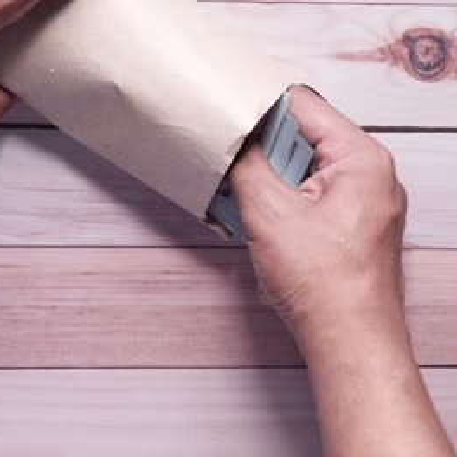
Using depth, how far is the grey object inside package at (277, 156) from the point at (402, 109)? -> 4.3 inches
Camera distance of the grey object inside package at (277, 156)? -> 30.4 inches
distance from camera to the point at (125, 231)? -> 32.8 inches
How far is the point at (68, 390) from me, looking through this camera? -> 32.5 inches
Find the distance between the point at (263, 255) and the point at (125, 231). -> 4.6 inches
